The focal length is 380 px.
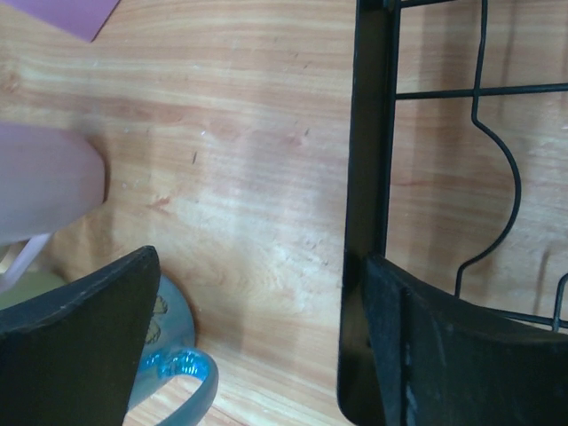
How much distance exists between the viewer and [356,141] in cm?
13.5

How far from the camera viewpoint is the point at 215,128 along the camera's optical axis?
0.236 meters

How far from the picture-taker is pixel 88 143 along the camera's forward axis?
280 mm

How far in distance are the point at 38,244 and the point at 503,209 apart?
292mm

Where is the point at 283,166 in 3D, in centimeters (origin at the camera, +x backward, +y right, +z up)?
(-21.9, 0.0, 2.7)

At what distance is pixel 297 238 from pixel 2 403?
168 millimetres

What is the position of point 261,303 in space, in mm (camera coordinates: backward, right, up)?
(-239, -14, -57)

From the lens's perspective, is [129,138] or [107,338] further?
[129,138]

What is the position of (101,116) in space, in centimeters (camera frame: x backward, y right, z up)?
(-27.9, -13.6, 7.2)

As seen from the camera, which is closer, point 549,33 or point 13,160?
point 549,33

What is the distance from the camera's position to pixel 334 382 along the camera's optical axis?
224 mm

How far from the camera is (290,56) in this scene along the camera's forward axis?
8.17 inches

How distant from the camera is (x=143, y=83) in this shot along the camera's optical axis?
257 mm

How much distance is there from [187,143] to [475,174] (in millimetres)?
169

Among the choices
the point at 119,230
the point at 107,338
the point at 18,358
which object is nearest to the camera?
the point at 18,358

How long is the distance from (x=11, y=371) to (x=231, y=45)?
203mm

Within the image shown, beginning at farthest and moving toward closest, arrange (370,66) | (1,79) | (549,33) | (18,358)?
(1,79) → (549,33) → (370,66) → (18,358)

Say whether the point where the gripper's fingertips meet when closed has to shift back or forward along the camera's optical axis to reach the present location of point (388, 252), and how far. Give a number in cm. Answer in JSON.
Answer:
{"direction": "forward", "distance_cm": 5.0}

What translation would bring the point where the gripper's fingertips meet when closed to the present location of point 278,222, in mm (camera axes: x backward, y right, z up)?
(-77, 7, 12)

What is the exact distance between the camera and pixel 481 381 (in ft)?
0.205

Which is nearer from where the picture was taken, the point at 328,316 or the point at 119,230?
the point at 328,316

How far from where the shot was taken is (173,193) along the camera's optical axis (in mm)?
258

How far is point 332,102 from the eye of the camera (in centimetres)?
20.1

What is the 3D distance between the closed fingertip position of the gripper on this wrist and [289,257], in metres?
0.078

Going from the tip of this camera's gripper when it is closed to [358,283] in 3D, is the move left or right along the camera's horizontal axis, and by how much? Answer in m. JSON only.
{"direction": "right", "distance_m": 0.038}

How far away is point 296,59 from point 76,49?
7.26 inches

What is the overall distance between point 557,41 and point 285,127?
0.418 feet
